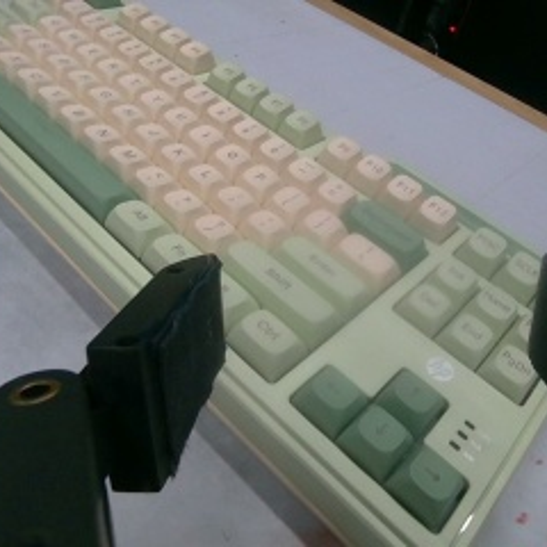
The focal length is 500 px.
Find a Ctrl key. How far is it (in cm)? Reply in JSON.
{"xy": [267, 345], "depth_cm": 16.0}
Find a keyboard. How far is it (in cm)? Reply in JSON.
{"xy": [160, 158], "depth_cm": 21.7}
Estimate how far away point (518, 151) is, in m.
0.384
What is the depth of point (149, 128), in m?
0.227
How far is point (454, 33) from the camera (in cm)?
180.6
